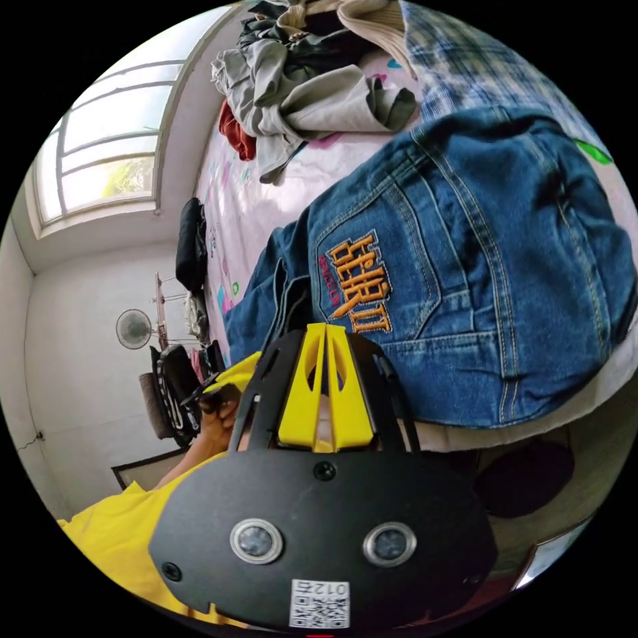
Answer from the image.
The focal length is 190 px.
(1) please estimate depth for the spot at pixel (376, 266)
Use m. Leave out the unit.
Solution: 0.210
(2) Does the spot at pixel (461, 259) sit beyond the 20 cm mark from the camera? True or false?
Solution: false
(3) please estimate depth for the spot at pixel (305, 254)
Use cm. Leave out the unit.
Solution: 32.4
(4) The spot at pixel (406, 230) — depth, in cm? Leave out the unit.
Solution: 17.6
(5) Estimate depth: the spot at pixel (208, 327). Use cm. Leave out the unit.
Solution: 147.2
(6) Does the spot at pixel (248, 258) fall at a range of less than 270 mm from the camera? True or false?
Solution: false
